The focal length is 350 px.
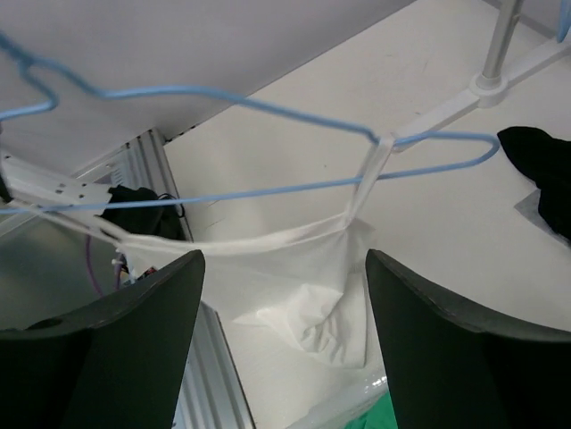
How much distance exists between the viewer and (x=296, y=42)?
762 mm

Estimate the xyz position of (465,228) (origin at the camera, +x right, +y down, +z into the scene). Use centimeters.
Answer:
(25.0, 1.3, 48.4)

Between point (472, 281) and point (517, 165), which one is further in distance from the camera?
point (517, 165)

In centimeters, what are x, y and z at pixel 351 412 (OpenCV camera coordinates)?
(6.3, 18.7, 33.5)

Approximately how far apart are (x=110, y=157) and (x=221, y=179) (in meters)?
0.309

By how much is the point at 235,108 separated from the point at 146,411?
70.7cm

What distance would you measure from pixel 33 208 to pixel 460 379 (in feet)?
1.827

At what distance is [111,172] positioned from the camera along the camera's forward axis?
29.78 inches

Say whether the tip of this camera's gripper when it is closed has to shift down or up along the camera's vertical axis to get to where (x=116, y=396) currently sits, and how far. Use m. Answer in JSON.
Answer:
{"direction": "down", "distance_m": 0.022}

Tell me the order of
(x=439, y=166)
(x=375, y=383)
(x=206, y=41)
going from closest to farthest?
(x=375, y=383) → (x=439, y=166) → (x=206, y=41)

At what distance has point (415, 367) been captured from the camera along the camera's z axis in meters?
0.095

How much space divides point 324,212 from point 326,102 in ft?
0.790

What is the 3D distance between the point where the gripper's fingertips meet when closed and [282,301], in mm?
328

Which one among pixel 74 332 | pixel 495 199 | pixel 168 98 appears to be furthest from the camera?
pixel 168 98

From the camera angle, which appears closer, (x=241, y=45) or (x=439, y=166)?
(x=439, y=166)

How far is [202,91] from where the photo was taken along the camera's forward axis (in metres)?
0.756

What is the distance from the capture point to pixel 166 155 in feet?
2.405

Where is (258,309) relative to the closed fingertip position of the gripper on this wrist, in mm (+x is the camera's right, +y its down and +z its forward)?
(-38, 108, 333)

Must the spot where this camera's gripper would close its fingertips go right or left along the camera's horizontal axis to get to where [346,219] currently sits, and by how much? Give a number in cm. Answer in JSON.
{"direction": "right", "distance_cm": 4.9}

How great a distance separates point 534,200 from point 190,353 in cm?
53.3

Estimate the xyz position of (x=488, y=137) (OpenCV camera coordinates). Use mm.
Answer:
(312, -126, 534)

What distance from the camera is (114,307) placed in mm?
88

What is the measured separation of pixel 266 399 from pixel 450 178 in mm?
411

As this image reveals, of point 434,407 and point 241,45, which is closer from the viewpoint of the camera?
point 434,407

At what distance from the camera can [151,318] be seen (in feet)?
0.315

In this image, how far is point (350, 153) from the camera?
599 millimetres

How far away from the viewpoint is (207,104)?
79.3 cm
